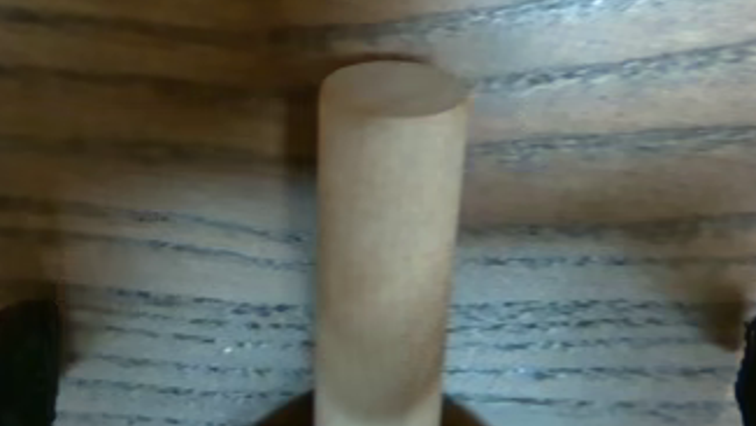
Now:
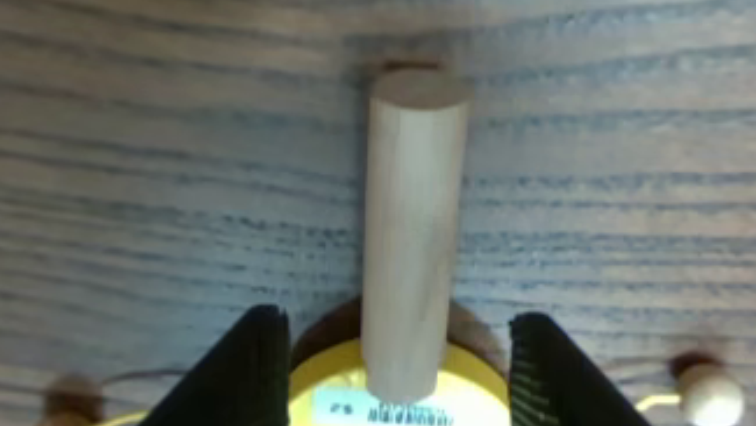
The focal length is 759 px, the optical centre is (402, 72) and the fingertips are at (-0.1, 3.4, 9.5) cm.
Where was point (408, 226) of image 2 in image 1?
[379, 290]
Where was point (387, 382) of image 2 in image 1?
out of view
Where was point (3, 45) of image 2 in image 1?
out of view
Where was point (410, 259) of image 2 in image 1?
[383, 338]
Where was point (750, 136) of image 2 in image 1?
out of view
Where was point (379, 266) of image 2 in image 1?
[338, 349]
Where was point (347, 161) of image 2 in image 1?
[284, 208]
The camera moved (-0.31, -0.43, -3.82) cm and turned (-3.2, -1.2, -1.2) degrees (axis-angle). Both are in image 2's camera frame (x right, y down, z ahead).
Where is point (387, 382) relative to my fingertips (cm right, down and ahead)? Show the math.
Same point in image 1: out of view, so can't triangulate
Depth by eye ~ 13.1 cm
Right of the camera = (x - centre x) * depth / focal length = (387 - 402) * 13.1 / 759 = -0.3 cm
Down from the camera = (y - centre y) * depth / focal length = (382 - 72) * 13.1 / 759 = 5.4 cm
Offset = (right, down, depth) - fingertips = (-0.3, 5.4, 13.1) - (-0.1, 3.4, 9.5) = (-0.2, 2.0, 3.6) cm
Between the fingers? no
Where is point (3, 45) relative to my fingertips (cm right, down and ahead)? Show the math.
Same point in image 1: out of view, so can't triangulate
Depth by eye ~ 12.4 cm
Right of the camera = (x - centre x) * depth / focal length = (3 - 402) * 12.4 / 759 = -6.5 cm
Down from the camera = (y - centre y) * depth / focal length = (45 - 72) * 12.4 / 759 = -0.4 cm
Offset = (right, down, depth) - fingertips = (-6.5, -0.4, 12.4) - (-0.1, 3.4, 9.5) = (-6.4, -3.8, 2.9) cm
Between the fingers? no
